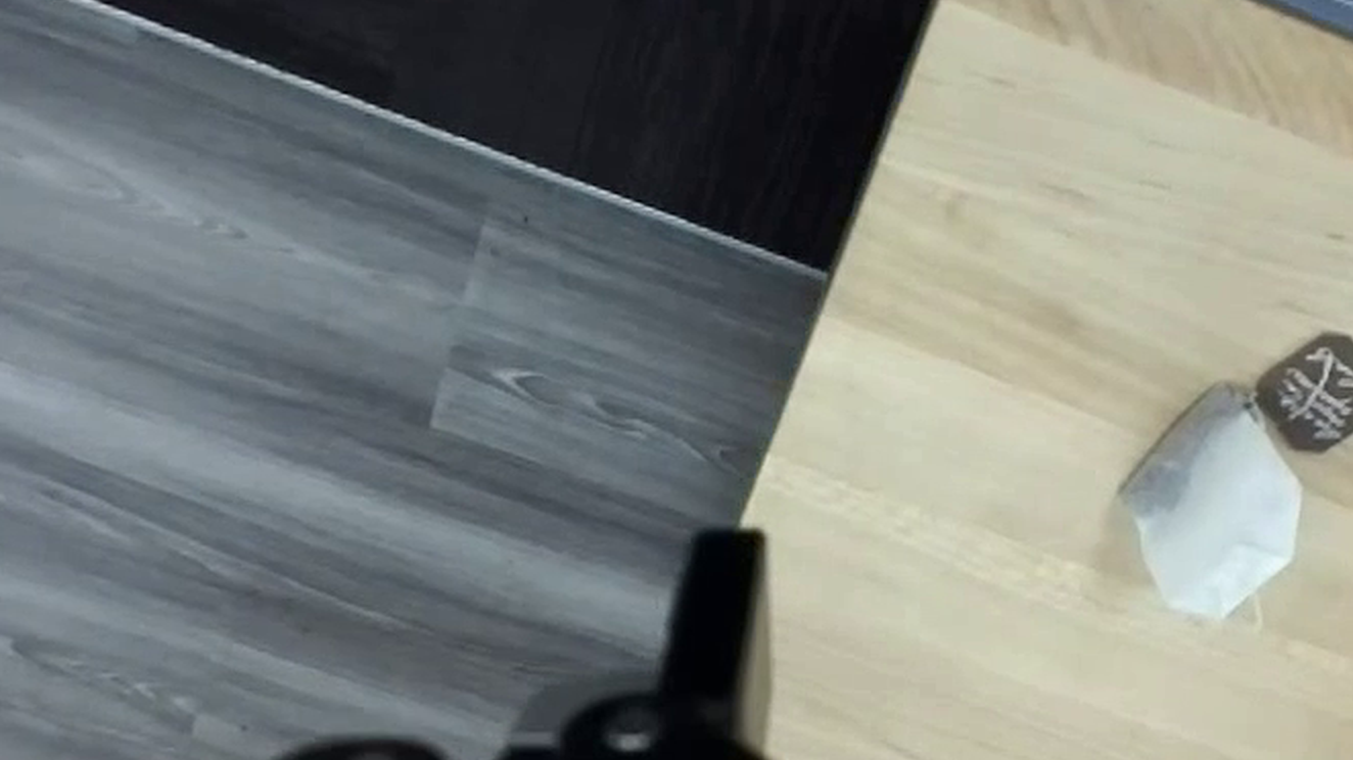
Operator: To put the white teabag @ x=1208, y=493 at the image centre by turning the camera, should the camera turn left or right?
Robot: right
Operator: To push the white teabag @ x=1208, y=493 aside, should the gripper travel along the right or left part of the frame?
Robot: right
